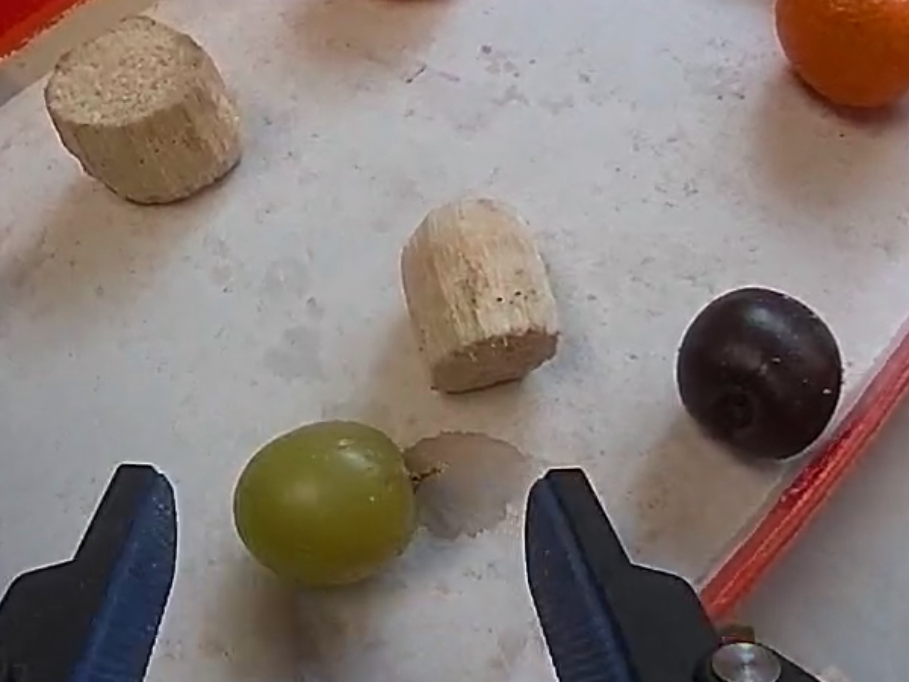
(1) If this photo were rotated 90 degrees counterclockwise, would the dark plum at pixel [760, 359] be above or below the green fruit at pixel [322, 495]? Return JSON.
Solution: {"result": "above"}
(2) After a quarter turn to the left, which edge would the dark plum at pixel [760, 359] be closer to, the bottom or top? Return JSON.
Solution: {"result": "top"}
